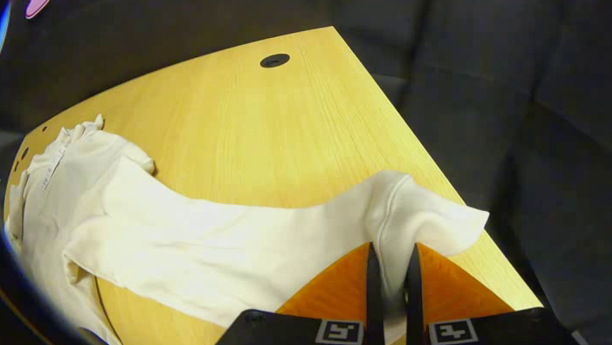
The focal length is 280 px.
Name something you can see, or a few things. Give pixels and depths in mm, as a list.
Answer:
- sleeve [245, 243]: 201 mm

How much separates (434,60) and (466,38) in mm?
99

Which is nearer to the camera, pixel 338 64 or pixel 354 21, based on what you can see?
pixel 338 64

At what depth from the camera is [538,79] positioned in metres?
0.347

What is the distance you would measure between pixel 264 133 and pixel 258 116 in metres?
0.042

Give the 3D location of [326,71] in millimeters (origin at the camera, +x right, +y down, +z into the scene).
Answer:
(27, -180, 412)

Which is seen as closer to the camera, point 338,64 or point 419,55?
point 338,64

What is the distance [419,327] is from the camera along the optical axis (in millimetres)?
67

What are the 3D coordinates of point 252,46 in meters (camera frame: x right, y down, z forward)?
(-0.133, -0.297, 0.540)

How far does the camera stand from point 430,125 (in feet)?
2.043

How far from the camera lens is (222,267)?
185 millimetres

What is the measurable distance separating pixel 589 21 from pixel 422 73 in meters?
0.399

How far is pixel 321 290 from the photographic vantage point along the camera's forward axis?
97 millimetres

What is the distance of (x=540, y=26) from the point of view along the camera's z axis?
0.926 feet

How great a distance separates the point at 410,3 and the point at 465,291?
2.112 ft

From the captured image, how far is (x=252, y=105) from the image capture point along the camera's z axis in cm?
37.9

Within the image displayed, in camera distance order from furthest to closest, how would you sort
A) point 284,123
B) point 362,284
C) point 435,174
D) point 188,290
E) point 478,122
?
point 478,122 → point 284,123 → point 435,174 → point 188,290 → point 362,284

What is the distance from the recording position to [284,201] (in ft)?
0.851
